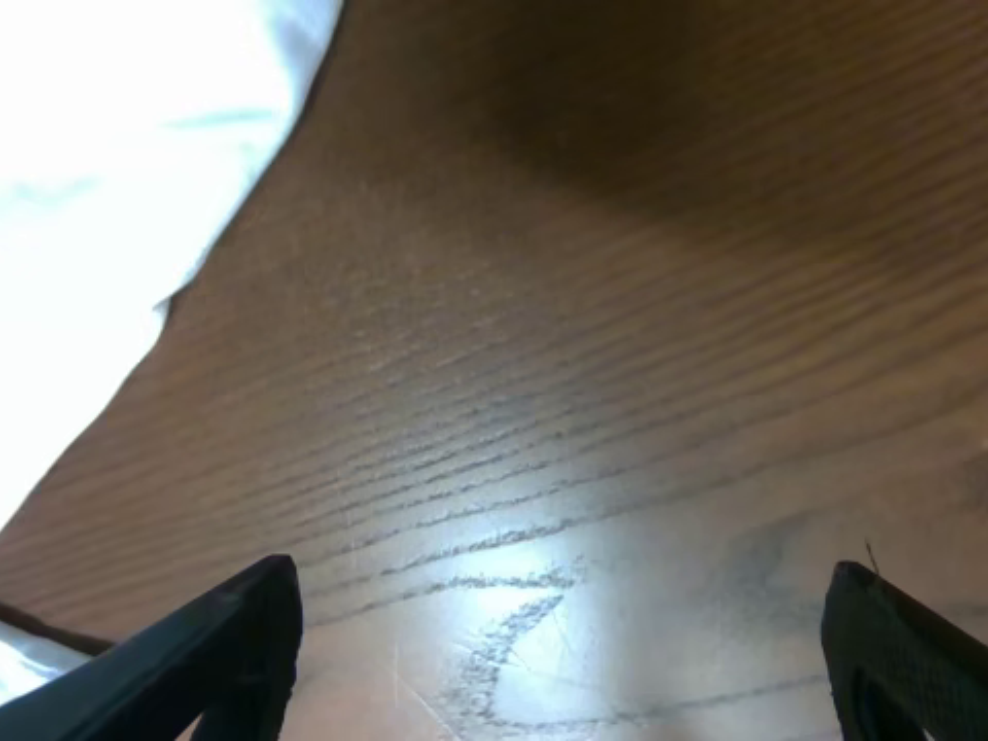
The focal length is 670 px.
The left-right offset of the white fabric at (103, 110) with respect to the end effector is 124 mm left.
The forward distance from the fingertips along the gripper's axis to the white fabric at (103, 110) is 118 mm.
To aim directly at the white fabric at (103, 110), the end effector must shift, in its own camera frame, up.
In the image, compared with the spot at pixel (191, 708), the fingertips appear higher.
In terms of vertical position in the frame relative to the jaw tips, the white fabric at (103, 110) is further up.
